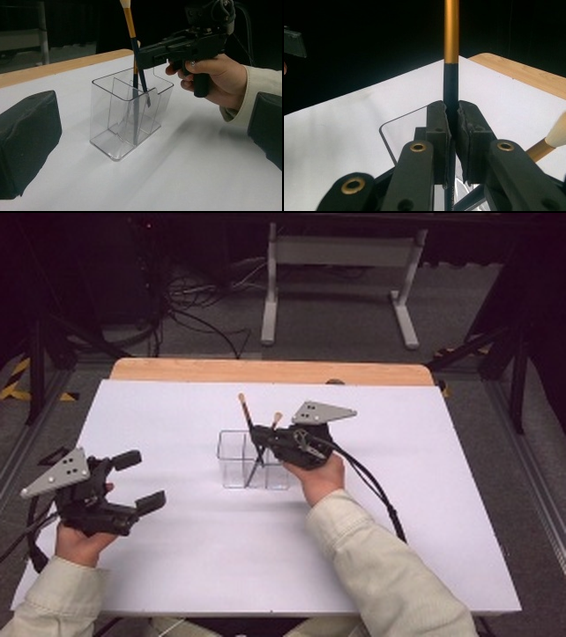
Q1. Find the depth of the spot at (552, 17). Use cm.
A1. The camera is 121.1 cm from the spot at (552, 17).

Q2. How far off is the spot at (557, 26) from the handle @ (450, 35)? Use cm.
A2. Around 152.4 cm, point to point.

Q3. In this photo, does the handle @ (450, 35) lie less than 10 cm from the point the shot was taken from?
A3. Yes

